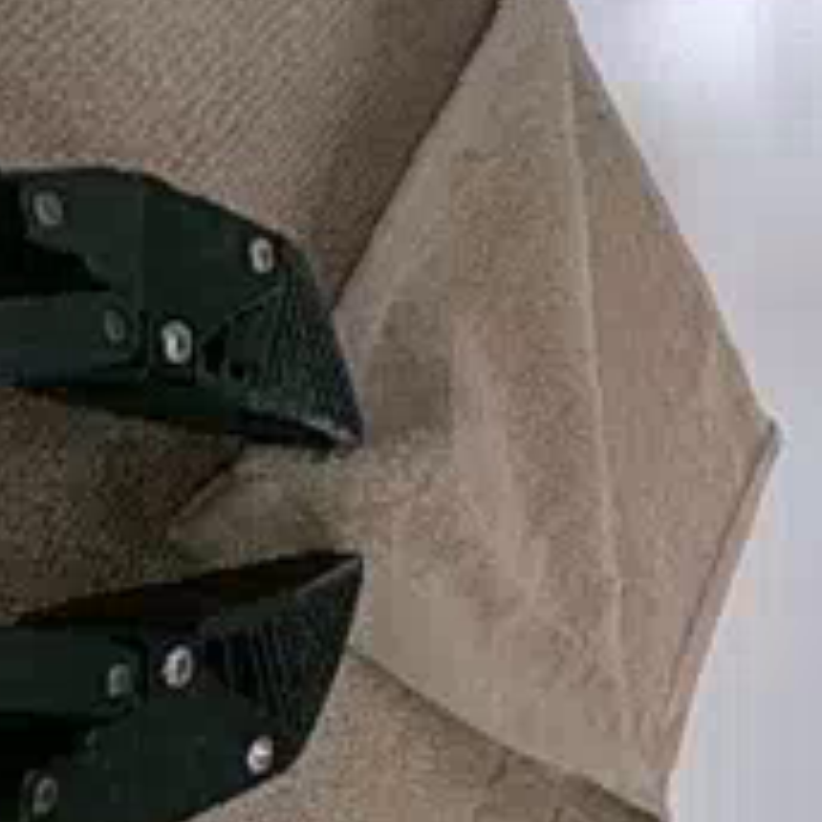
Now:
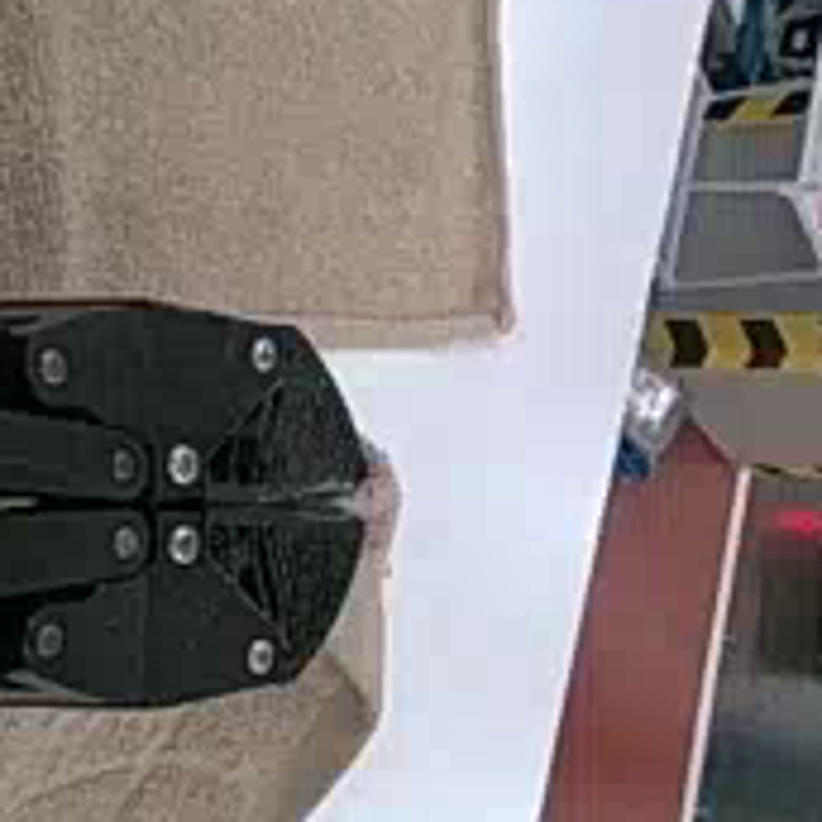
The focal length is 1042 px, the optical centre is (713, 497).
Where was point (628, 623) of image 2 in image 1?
out of view
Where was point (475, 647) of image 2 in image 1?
out of view
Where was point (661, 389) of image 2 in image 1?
out of view
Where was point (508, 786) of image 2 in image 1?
out of view
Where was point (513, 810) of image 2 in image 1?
out of view
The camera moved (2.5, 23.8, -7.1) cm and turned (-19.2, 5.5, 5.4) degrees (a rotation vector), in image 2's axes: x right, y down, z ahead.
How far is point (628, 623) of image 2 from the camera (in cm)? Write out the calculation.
Match in image 1: out of view, so can't triangulate
Depth: about 257.2 cm
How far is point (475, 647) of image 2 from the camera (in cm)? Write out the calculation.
Match in image 1: out of view, so can't triangulate
Depth: about 42.5 cm
